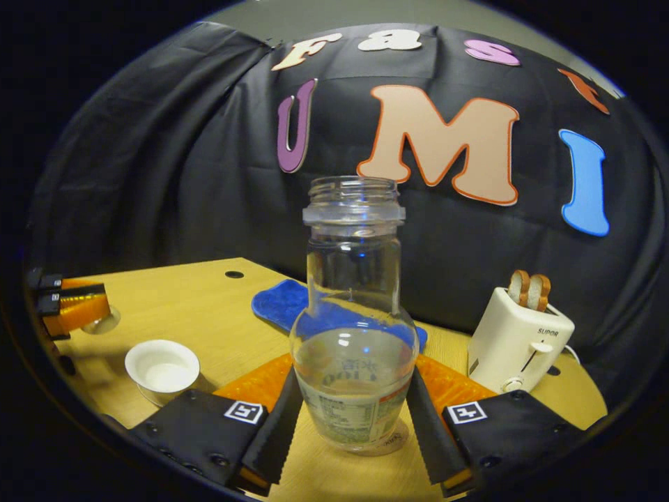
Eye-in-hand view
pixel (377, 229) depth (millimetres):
84
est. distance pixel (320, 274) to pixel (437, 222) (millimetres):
440
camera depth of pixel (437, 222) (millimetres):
454
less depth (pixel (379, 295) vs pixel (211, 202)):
pixel (379, 295)
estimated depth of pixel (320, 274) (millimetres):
91
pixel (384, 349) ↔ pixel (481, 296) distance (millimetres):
468
